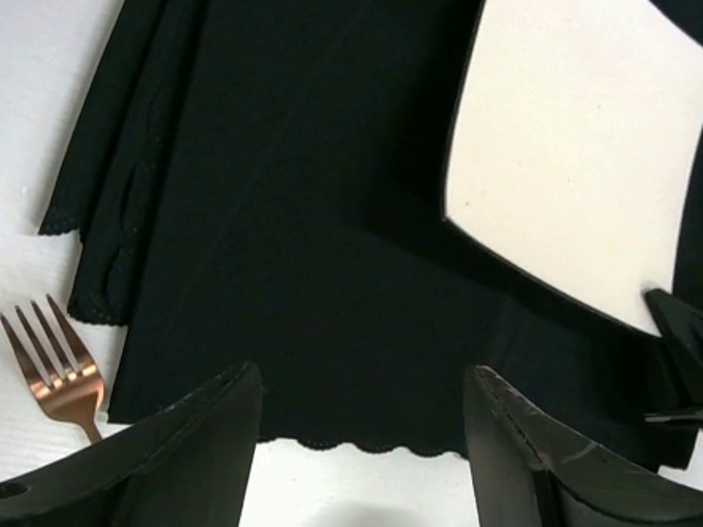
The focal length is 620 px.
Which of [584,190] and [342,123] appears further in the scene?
[584,190]

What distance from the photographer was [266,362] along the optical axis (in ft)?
1.017

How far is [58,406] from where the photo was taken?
0.883 ft

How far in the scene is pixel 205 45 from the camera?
0.278 meters

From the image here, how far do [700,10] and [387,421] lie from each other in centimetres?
36.0

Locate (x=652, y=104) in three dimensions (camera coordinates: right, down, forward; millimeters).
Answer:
(197, -104, 398)

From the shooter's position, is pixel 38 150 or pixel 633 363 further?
pixel 633 363

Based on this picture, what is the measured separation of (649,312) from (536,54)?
182 millimetres

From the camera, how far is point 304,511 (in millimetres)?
335

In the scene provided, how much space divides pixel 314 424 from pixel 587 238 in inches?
7.77

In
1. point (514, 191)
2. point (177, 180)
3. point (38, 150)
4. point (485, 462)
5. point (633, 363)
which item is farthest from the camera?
point (633, 363)

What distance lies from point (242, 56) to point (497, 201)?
0.150m

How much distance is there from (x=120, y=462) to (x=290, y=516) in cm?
26.9

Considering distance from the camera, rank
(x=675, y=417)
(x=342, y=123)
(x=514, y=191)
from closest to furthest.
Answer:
(x=342, y=123) < (x=514, y=191) < (x=675, y=417)

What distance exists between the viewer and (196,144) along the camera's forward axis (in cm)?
28.2

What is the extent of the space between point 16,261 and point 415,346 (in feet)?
0.658

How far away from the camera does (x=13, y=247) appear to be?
10.12 inches

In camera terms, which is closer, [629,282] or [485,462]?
[485,462]

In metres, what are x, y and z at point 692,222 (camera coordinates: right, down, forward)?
(0.262, -0.032, 0.462)

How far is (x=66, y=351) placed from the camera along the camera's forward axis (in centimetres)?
26.8

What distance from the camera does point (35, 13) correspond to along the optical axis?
253 mm

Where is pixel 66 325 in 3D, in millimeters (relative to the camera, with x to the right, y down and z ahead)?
(-118, 26, 264)

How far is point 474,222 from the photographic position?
331 mm
